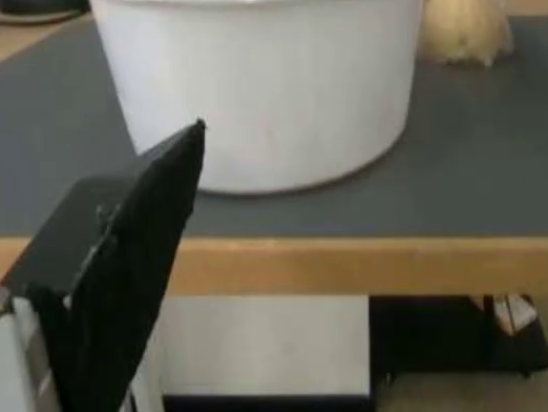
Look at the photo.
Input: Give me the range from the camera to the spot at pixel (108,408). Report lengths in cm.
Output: 10.3 cm.
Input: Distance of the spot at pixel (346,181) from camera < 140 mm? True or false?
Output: False.
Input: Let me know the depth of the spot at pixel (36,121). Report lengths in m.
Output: 0.428 m.
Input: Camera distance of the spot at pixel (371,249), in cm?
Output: 27.5 cm.
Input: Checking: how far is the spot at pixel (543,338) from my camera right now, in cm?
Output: 126.0 cm.
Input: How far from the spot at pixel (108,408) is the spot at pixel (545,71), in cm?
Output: 44.4 cm.
